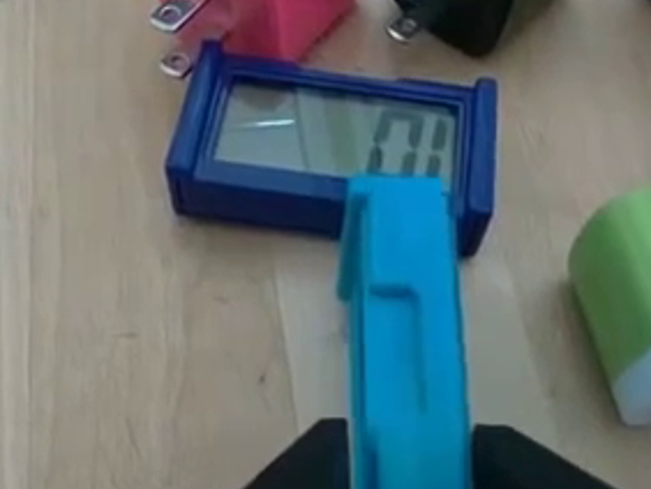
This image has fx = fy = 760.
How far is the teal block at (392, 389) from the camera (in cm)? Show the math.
Actual span ≈ 1.6 cm
Opposite edges: (348, 391), (464, 386)
Span in pixels = √((464 − 348)² + (391 − 386)²) = 116 px
Distance from the camera = focal length × actual span / span in pixels = 760 × 1.6 / 116 = 10.5 cm
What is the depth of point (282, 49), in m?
0.155
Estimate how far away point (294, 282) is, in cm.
14.8
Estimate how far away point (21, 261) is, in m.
0.147
